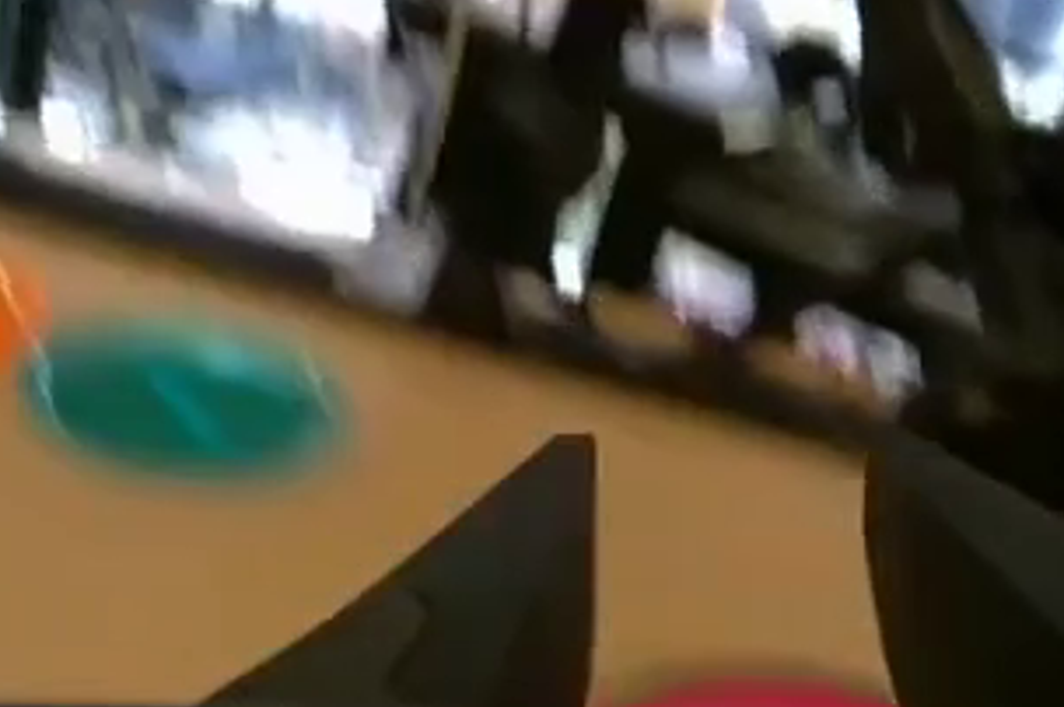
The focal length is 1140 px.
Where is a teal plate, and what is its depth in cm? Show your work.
Pixel: (197, 404)
Edges: (25, 374), (336, 425)
Span in pixels = √((336 − 25)² + (425 − 374)²) = 315 px
Physical span ≈ 15.2 cm
Depth = focal length × physical span / span in pixels = 1140 × 15.2 / 315 = 55.0 cm
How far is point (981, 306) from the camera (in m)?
0.498
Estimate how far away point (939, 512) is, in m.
0.086
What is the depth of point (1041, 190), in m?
0.489
